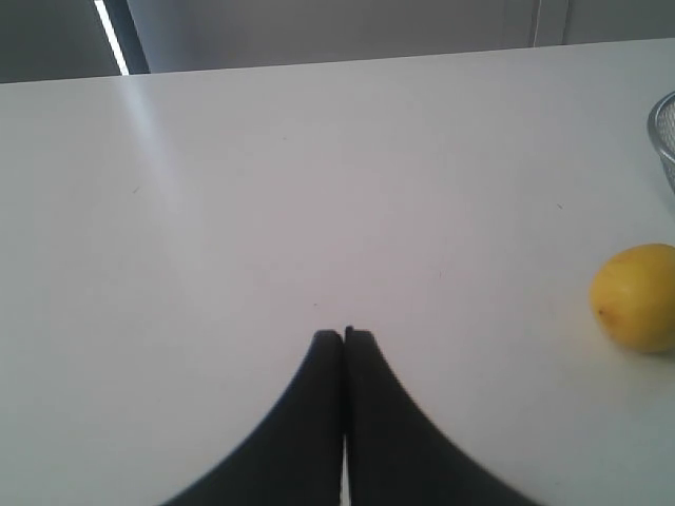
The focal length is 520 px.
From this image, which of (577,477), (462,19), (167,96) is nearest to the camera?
(577,477)

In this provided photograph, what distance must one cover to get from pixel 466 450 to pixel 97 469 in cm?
17.9

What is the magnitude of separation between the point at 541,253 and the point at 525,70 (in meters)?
0.35

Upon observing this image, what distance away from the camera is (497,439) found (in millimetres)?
252

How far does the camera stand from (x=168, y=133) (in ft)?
1.88

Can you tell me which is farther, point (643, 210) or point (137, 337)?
point (643, 210)

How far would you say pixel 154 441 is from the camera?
0.27 m

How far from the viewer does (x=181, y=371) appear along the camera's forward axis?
30.0cm

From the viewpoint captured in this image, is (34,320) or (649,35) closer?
(34,320)

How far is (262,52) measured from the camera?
92.3 cm

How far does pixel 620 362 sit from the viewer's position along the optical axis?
0.926ft

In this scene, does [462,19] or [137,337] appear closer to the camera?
[137,337]

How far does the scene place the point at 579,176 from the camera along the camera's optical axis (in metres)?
0.43

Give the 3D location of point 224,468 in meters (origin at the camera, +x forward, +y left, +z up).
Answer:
(0.067, 0.014, -0.031)

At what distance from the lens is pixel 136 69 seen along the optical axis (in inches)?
36.68

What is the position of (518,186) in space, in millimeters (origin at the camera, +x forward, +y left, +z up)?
(430, -151, 36)

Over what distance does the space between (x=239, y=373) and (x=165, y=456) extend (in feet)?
0.19

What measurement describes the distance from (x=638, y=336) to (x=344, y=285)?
0.559 feet

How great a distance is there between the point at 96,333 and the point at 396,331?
18.8 cm

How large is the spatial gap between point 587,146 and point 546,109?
0.08m

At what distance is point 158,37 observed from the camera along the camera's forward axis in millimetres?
924

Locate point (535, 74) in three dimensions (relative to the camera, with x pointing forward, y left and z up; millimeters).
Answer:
(618, -236, 183)

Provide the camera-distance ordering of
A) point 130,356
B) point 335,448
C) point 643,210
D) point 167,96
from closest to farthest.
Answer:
point 335,448
point 130,356
point 643,210
point 167,96
